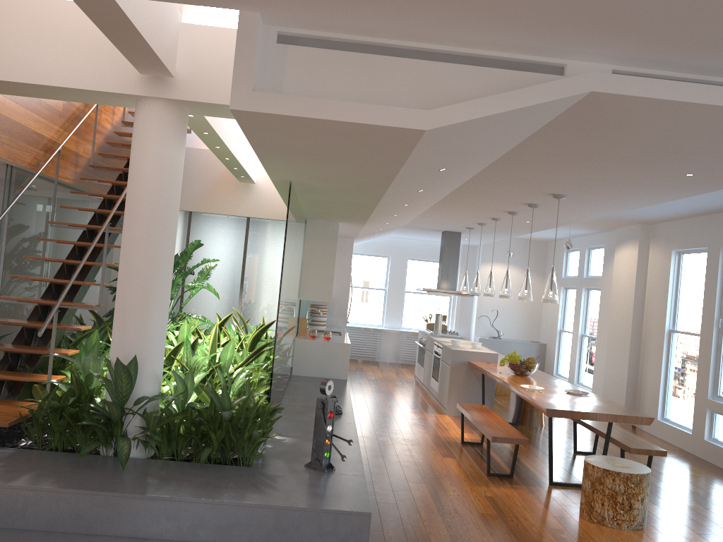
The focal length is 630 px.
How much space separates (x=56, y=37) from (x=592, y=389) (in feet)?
28.6

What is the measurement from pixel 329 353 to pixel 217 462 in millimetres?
3670

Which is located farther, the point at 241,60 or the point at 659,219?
the point at 659,219

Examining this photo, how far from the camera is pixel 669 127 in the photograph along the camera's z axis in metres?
3.28

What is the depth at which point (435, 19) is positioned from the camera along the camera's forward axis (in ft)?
8.74

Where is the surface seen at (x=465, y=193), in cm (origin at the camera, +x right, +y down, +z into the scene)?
(102, -76, 614)

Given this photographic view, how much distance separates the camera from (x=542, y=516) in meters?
4.52

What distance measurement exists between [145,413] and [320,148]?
1956 mm

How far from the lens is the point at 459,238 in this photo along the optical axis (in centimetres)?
1014

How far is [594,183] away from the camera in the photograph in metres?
5.01

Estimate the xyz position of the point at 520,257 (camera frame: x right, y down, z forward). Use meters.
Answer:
(3.14, -0.26, 12.34)

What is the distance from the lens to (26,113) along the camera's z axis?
528 centimetres

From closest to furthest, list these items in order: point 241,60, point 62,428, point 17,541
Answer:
point 241,60
point 17,541
point 62,428

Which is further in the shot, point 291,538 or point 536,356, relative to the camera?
point 536,356

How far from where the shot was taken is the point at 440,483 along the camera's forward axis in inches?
199

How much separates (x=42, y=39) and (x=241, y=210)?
437cm

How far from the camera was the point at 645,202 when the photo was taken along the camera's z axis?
5.64 meters

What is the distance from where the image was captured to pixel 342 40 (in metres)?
2.94

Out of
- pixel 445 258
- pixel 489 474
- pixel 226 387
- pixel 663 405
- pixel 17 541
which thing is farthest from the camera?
pixel 445 258

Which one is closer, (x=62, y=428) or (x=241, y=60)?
(x=241, y=60)

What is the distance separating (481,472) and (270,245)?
4113 millimetres

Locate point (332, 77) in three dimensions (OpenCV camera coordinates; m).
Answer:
(-0.13, -0.90, 2.91)

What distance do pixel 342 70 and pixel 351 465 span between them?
2.48 metres
